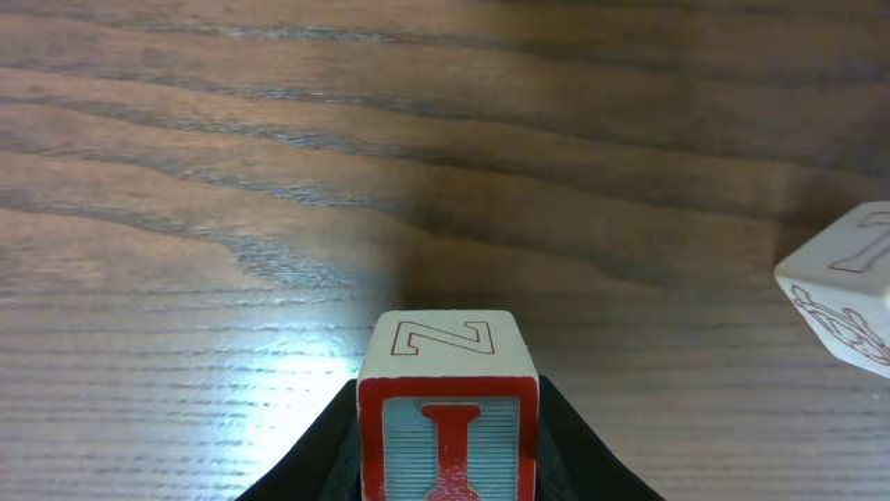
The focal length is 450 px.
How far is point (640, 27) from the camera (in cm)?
11.0
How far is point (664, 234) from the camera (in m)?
0.114
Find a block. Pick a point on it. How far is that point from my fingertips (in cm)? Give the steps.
Where the fingertips would meet: pixel (439, 414), depth ≈ 9.5 cm
Block: pixel (447, 391), depth ≈ 7.2 cm
Ahead = object depth - fingertip depth = 7.2 - 9.5 = -2.3 cm
Right of the fingertips ≈ 0.1 cm
Down from the fingertips ≈ -1.2 cm
Total distance = √(ahead² + right² + down²) = √((-2.3)² + 0.1² + (-1.2)²) = 2.6 cm
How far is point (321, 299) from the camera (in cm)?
11.6
